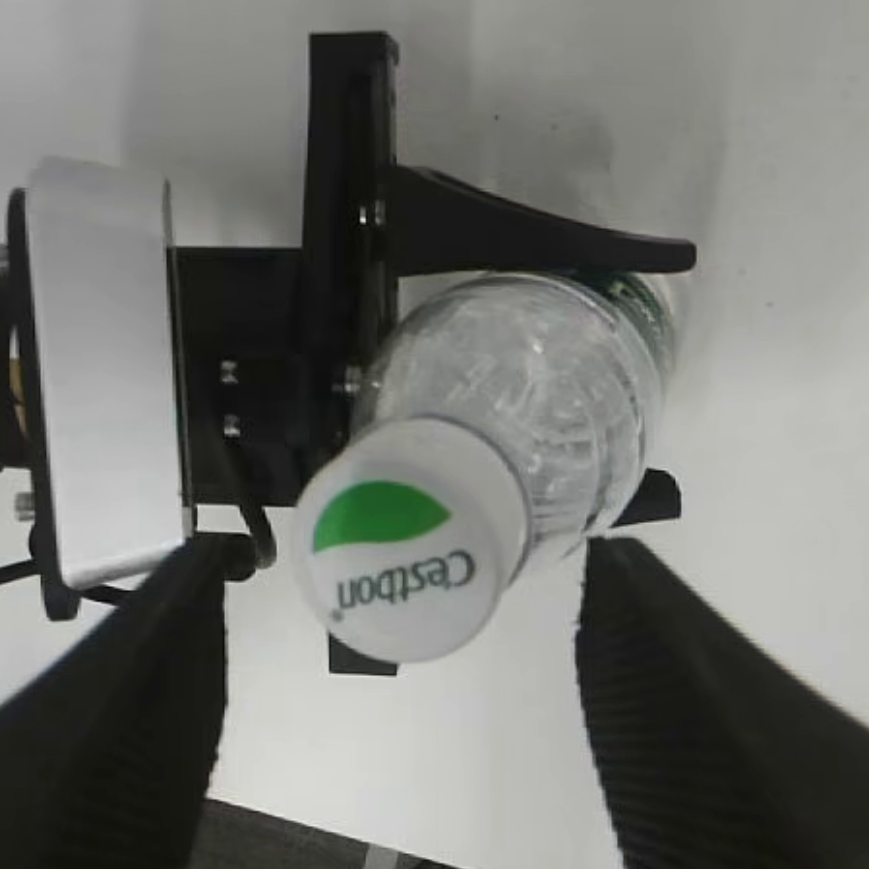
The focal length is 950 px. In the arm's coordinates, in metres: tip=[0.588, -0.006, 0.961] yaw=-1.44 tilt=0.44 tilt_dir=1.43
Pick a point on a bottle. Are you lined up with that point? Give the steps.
Bottle: pixel (535, 389)
Spot straight below the gripper: (410, 602)
Offset right in the picture ≈ 0.002 m
Offset up in the picture ≈ 0.016 m
Picture right, in the arm's axes = (cos(yaw), sin(yaw)) = (cos(-1.44), sin(-1.44)) = (0.130, -0.991)
Picture up, in the arm's axes = (-sin(yaw), cos(yaw)) = (0.991, 0.130)
Move = offset right × picture right + offset up × picture up = 0.002 × (0.130, -0.991) + 0.016 × (0.991, 0.130) = (0.016, 0.000) m
New position = tip + move = (0.588, -0.006) + (0.016, 0.000) = (0.604, -0.006) m
Length of the move = √(0.016² + 0.000²) = 0.016 m
Lined up (within 0.02 m)? 0.016 < 0.02, so yes
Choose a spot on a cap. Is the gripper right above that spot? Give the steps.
Cap: pixel (413, 537)
Spot straight below the gripper: (410, 602)
Offset right in the picture ≈ 0.000 m
Offset up in the picture ≈ 0.009 m
Picture right, in the arm's axes = (cos(yaw), sin(yaw)) = (cos(-1.44), sin(-1.44)) = (0.130, -0.991)
Picture up, in the arm's axes = (-sin(yaw), cos(yaw)) = (0.991, 0.130)
Move = offset right × picture right + offset up × picture up = 0.000 × (0.130, -0.991) + 0.009 × (0.991, 0.130) = (0.009, 0.001) m
New position = tip + move = (0.588, -0.006) + (0.009, 0.001) = (0.597, -0.005) m
Length of the move = √(0.009² + 0.001²) = 0.009 m
Lined up (within 0.02 m)? 0.009 < 0.02, so yes
